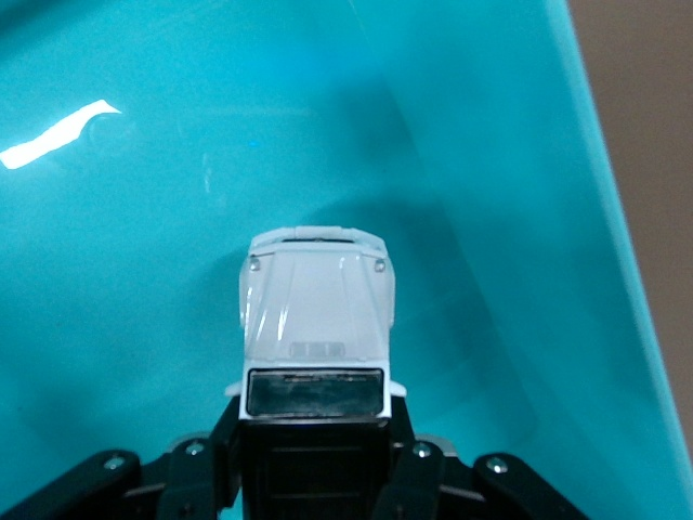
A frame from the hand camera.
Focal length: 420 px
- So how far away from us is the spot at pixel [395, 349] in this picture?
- 22.3 cm
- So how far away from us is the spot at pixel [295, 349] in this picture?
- 13.7 cm
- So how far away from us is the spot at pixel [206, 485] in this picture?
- 9.7 cm
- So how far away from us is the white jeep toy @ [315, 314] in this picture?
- 14.0 cm
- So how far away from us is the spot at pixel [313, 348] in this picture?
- 13.8 cm
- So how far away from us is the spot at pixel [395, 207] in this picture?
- 20.0 cm
